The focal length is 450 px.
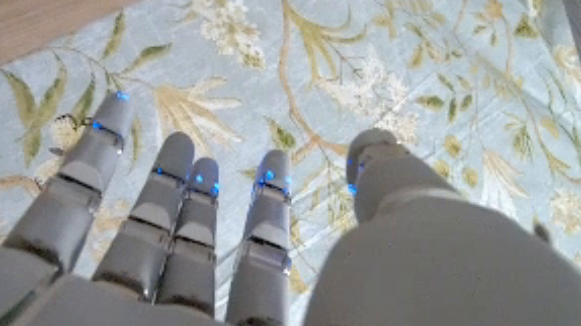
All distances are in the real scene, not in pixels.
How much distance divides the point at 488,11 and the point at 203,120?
573 millimetres

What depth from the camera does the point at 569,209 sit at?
0.758 meters

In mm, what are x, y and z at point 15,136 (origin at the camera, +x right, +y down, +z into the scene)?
(-234, -21, 354)

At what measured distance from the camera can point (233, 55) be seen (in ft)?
1.656

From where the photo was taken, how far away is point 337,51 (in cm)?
59.3

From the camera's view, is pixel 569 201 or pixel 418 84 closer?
pixel 418 84

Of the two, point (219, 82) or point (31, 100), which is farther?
point (219, 82)

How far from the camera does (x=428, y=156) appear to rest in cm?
62.4

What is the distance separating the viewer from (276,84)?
52.6 centimetres

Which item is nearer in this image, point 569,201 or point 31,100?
point 31,100

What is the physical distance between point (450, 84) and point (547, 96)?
0.239 meters

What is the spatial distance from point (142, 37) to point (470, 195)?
46.3 centimetres

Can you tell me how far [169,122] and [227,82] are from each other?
85 millimetres

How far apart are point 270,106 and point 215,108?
0.223 ft

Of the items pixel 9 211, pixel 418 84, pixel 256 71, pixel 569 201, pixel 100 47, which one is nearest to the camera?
pixel 9 211

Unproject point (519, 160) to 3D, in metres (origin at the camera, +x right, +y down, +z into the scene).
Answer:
(0.331, 0.001, 0.727)

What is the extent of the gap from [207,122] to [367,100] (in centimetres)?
22.8

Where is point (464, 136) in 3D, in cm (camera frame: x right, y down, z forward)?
(23.7, -3.1, 67.7)

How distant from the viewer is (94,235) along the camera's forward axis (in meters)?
0.362

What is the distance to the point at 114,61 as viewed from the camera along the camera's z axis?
42.5 centimetres

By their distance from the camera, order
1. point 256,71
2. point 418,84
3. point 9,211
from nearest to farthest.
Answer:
point 9,211 < point 256,71 < point 418,84

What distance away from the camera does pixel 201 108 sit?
0.460 m

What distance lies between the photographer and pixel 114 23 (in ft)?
1.436
